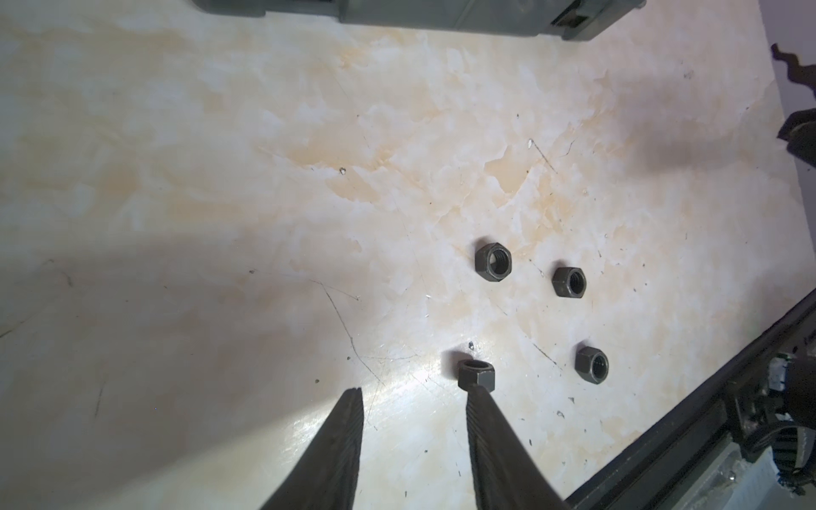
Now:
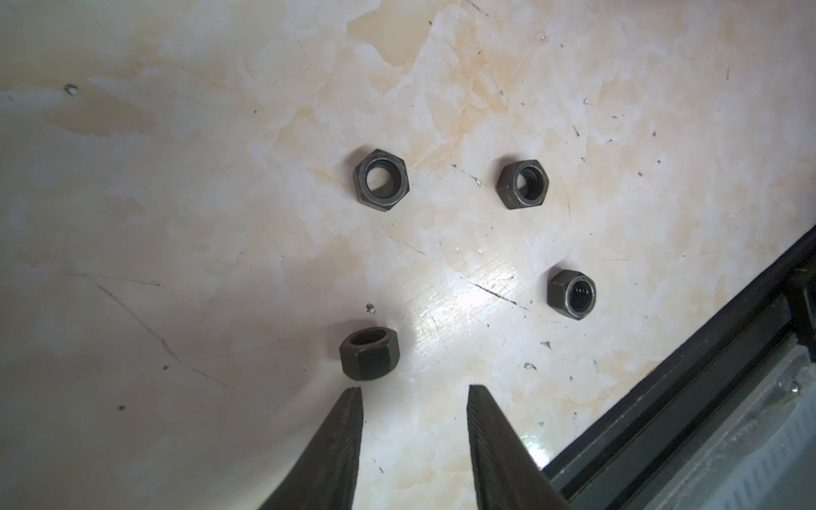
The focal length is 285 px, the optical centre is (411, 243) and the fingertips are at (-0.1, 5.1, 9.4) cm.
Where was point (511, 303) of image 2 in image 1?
[553, 363]
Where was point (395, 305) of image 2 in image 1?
[485, 346]
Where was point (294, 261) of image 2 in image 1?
[434, 301]
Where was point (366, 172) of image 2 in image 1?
[490, 255]
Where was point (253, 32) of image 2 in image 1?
[438, 158]
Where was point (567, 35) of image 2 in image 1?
[598, 194]
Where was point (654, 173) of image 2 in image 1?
[643, 291]
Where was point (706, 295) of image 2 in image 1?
[672, 387]
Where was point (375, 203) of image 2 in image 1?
[492, 276]
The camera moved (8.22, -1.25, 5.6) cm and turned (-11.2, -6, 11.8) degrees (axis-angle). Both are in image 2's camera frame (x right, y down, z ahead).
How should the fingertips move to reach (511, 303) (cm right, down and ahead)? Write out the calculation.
In image 1: (553, 363)
Lens distortion: small
With the camera's turn undone = (553, 363) rotated by (11.2, 6, -11.8) degrees = (600, 273)
Disparity in x = 600 - 511 = 89 px
Pixels from centre = 600 - 411 = 189 px
Depth = (focal length × move right - pixels from centre × move ahead) / disparity = (285 × 8.22 - 189 × 5.6) / 89 = (2342.7 - 1058.4) / 89 = 1284.3 / 89 = 14.4 cm
Right of the camera ≈ 5.1 cm
Down from the camera ≈ 2.8 cm
From the fingertips = (right, down, depth) - fingertips = (5.1, 2.8, 14.4) - (-0.1, 5.1, 9.4) = (5.2, -2.3, 5.0) cm
Between the fingers? no
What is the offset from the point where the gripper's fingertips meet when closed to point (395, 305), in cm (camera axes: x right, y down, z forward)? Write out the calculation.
In image 1: (485, 346)
Lens distortion: small
With the camera's turn undone = (485, 346) rotated by (11.2, 6, -11.8) degrees = (528, 269)
Disparity in x = 528 - 395 = 133 px
Pixels from centre = 528 - 411 = 117 px
Depth = (focal length × move right - pixels from centre × move ahead) / disparity = (285 × 8.22 - 117 × 5.6) / 133 = (2342.7 - 655.2) / 133 = 1687.5 / 133 = 12.7 cm
Right of the camera ≈ -0.7 cm
Down from the camera ≈ 2.5 cm
From the fingertips = (right, down, depth) - fingertips = (-0.7, 2.5, 12.7) - (-0.1, 5.1, 9.4) = (-0.6, -2.6, 3.3) cm
Between the fingers? no
